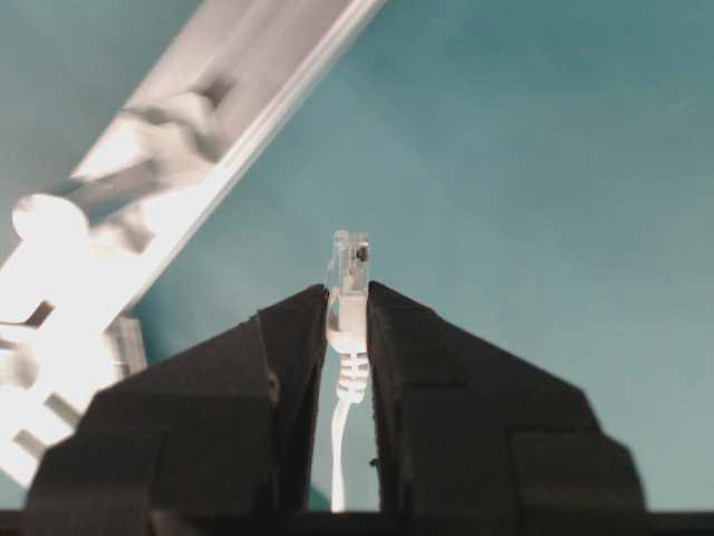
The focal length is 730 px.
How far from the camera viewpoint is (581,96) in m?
0.205

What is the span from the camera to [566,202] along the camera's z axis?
212mm

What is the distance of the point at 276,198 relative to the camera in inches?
9.10

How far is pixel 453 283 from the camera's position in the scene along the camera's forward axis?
226 mm

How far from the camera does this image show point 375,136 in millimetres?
220

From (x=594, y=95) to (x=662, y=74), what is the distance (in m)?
0.018

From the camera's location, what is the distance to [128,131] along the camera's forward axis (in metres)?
0.184

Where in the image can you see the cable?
(348, 336)

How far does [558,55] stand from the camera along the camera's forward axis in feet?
0.667

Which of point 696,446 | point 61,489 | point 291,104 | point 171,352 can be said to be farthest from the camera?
point 171,352

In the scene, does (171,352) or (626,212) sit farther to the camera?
(171,352)

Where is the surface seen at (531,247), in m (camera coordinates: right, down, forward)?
(0.054, -0.009, 0.218)

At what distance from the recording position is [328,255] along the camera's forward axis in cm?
23.1

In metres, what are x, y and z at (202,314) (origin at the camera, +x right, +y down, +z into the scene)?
(-0.051, 0.012, 0.244)

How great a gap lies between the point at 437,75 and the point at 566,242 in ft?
0.204

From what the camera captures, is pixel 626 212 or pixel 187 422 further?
pixel 626 212

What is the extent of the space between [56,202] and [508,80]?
128mm

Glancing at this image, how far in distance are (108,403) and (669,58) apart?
0.179 meters
